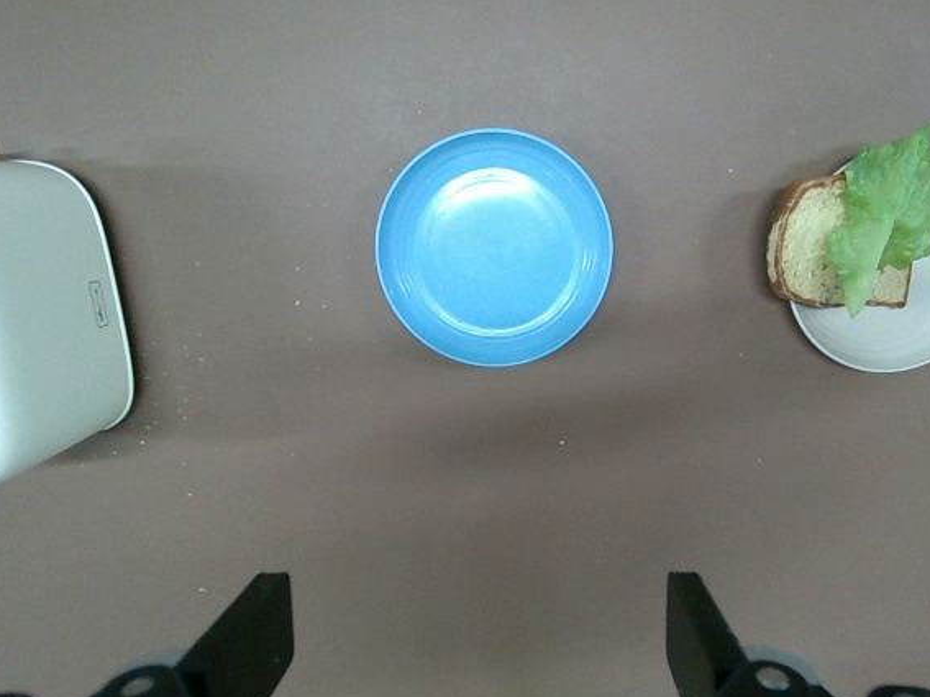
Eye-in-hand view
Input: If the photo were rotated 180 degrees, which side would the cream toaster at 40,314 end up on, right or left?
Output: Right.
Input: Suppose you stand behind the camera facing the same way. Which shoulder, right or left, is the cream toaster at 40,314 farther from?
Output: Right.
